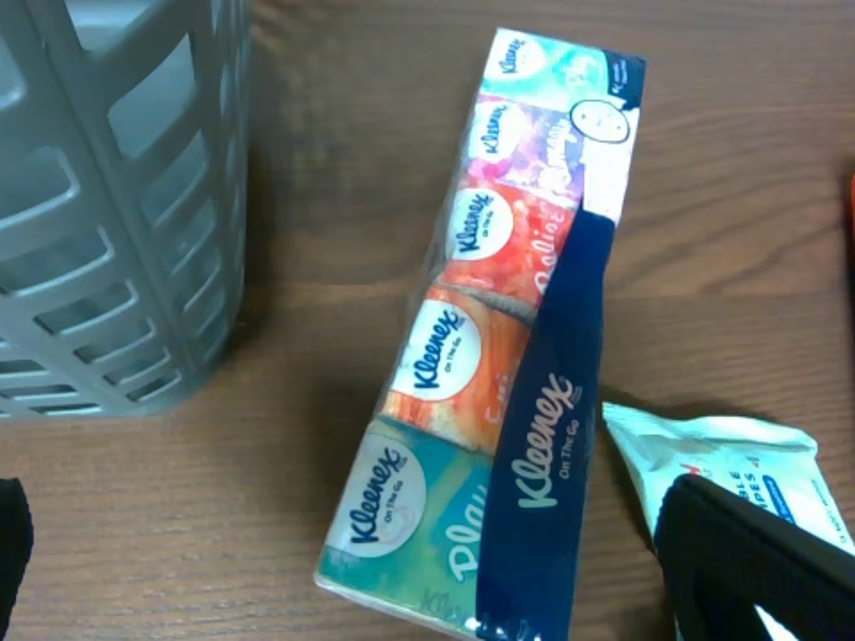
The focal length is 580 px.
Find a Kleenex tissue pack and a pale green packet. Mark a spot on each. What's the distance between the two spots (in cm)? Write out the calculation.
Kleenex tissue pack: at (449, 552), depth ≈ 16.7 cm
Pale green packet: at (398, 563), depth ≈ 16.6 cm
Offset across the image ≈ 1.5 cm
Depth offset = 16.7 − 16.6 = 0.1 cm
Straight-line distance = √(offset across the image² + depth offset²) = √(1.5² + 0.1²) = 1.5 cm
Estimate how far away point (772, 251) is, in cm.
28.9
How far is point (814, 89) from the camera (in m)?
0.344
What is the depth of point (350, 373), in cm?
25.5
